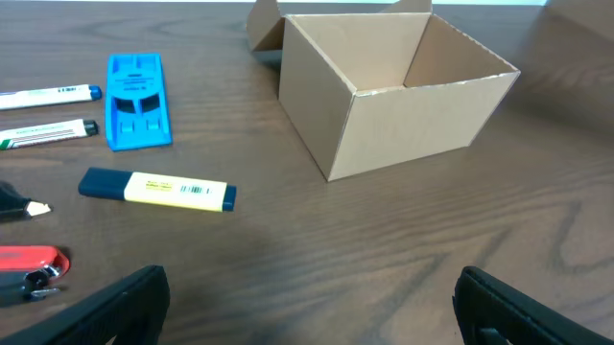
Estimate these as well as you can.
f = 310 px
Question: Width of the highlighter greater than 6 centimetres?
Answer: No.

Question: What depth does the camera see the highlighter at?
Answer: 23.8 centimetres.

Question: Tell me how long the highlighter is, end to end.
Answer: 11.5 centimetres.

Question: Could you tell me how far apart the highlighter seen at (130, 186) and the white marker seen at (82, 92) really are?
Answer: 14.9 centimetres.

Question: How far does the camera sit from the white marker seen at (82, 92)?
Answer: 31.1 centimetres.

